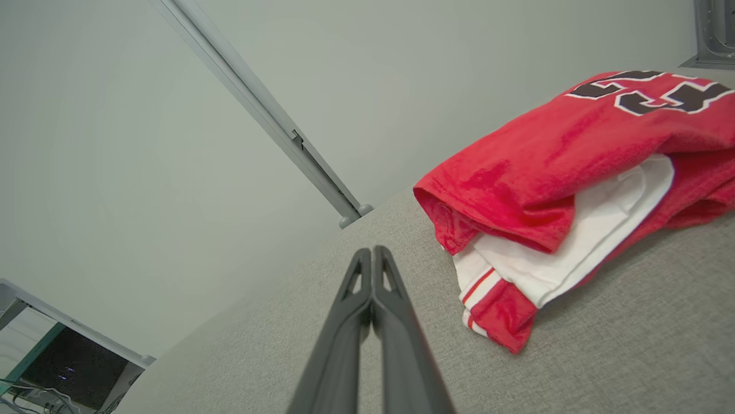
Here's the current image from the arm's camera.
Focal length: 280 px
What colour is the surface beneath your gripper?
Grey
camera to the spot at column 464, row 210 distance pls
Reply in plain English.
The distance from the camera to the spot at column 464, row 210 is 21 centimetres.
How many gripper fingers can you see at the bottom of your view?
You can see two gripper fingers.
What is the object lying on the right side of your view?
A crumpled red and white jersey
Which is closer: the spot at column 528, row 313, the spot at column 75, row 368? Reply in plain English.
For the spot at column 528, row 313 versus the spot at column 75, row 368, closer to the camera is the spot at column 528, row 313.
